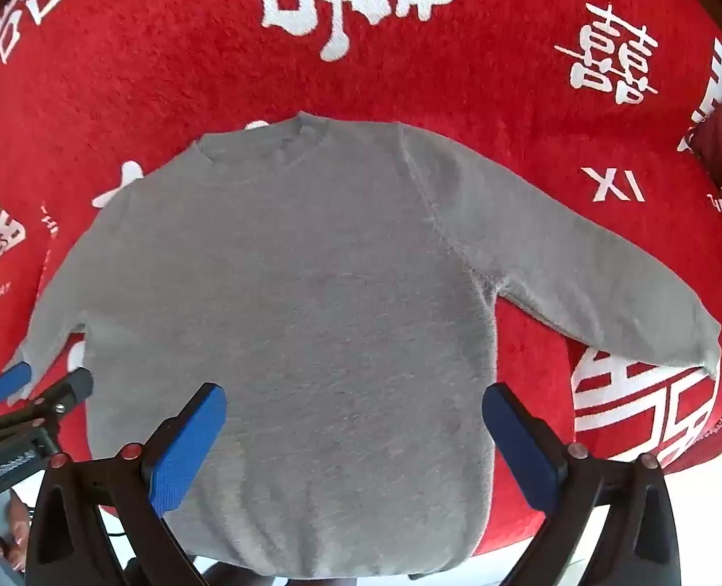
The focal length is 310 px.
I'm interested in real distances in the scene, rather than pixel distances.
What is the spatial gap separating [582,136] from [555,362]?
0.307 metres

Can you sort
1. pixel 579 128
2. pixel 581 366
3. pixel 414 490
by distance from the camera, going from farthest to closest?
pixel 579 128 → pixel 581 366 → pixel 414 490

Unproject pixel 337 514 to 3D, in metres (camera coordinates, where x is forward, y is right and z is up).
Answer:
(0.198, -0.018, -0.179)

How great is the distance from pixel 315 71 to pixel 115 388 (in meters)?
0.385

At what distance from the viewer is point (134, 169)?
311 mm

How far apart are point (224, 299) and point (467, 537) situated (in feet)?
0.973

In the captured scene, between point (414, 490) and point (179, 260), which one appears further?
point (179, 260)

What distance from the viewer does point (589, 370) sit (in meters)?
0.232

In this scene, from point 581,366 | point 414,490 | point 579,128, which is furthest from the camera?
point 579,128

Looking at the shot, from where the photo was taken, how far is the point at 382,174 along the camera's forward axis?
0.268 m

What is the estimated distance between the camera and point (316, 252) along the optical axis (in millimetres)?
249

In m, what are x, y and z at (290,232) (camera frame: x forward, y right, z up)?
(0.257, -0.061, 0.053)

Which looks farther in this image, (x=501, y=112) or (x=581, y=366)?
(x=501, y=112)

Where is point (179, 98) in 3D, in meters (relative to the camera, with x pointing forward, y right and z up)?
(0.246, -0.202, 0.222)

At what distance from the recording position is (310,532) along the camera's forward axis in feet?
0.634

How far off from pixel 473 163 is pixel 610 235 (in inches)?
6.92

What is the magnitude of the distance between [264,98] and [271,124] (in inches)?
1.37

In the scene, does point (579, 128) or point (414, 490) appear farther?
point (579, 128)

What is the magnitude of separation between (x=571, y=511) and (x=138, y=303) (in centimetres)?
34.0

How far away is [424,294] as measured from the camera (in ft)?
0.758

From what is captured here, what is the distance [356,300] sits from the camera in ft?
0.769

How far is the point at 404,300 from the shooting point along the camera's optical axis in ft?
0.759

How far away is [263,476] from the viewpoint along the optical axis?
0.661 ft
